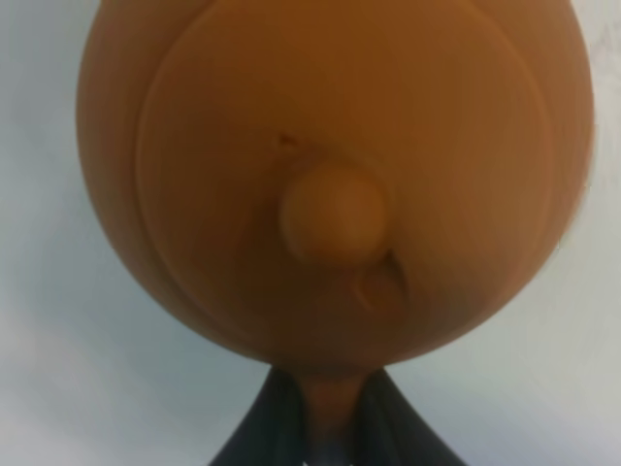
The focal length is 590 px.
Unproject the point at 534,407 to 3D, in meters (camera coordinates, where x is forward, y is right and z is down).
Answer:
(0.207, 0.078, 0.062)

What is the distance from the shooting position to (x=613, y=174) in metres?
0.17

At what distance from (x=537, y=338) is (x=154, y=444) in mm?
145

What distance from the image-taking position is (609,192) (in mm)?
174

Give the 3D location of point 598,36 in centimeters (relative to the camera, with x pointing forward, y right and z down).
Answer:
(15.9, 7.7, -5.2)

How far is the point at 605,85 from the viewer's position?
164 millimetres

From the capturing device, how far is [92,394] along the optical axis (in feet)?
0.74

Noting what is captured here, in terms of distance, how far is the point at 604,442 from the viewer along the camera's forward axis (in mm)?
209

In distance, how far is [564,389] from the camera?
20.3cm

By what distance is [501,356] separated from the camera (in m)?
0.20

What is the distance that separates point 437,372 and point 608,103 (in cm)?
10.2

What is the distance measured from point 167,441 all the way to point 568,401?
0.480ft

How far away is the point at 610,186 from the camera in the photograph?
17.3cm

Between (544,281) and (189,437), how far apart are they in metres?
0.14

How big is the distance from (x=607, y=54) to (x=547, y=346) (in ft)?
0.30

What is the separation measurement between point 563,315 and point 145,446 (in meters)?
0.16

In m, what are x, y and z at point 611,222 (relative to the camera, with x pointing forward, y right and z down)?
(0.177, 0.090, -0.002)

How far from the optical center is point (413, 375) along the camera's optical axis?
8.20 inches
